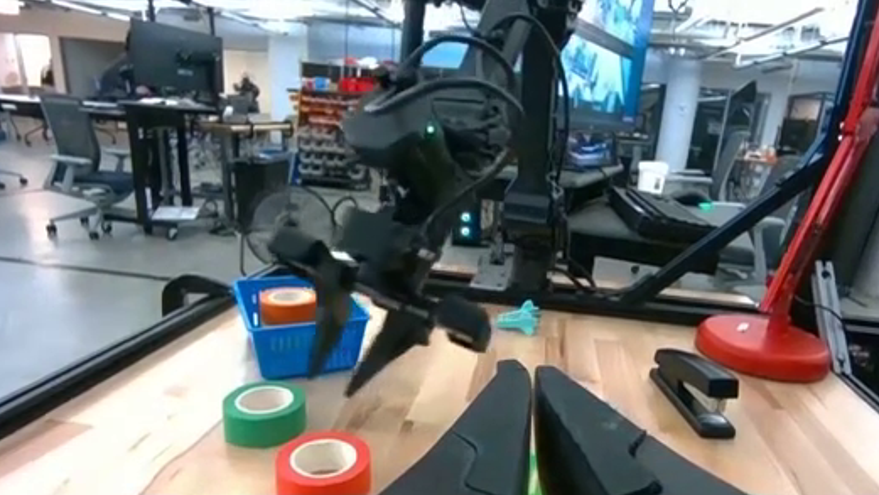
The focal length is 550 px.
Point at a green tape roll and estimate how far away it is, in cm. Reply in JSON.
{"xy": [265, 404], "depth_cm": 42.7}
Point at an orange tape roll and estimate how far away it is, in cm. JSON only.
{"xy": [321, 463], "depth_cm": 36.7}
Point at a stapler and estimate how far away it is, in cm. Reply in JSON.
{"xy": [697, 382], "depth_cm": 46.7}
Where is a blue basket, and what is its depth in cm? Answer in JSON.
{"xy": [284, 340], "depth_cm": 47.7}
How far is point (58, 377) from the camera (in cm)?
43.6
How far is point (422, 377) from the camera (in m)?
0.490
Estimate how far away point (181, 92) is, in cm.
311.5
